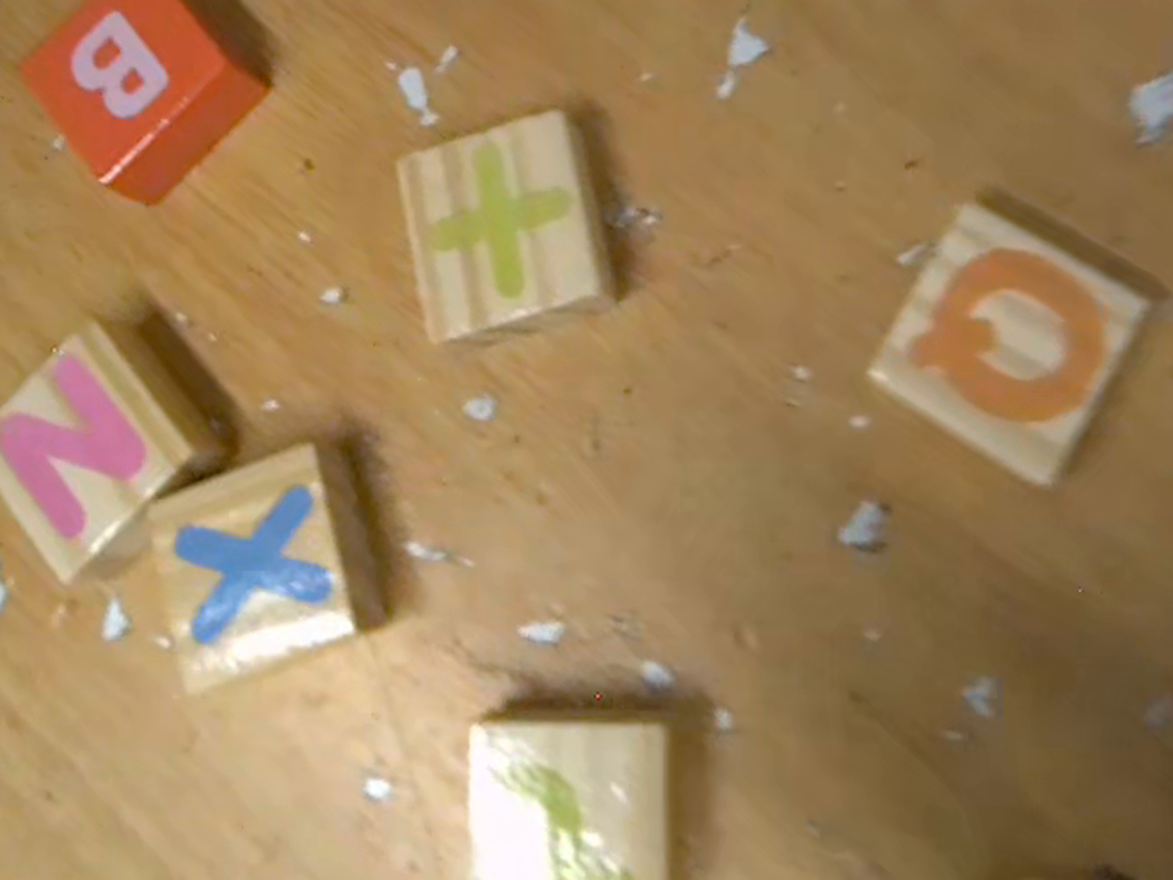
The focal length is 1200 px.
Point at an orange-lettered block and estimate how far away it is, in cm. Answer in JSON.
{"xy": [141, 82], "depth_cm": 20.3}
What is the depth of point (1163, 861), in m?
0.170
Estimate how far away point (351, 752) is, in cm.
19.2
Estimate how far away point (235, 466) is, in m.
0.204
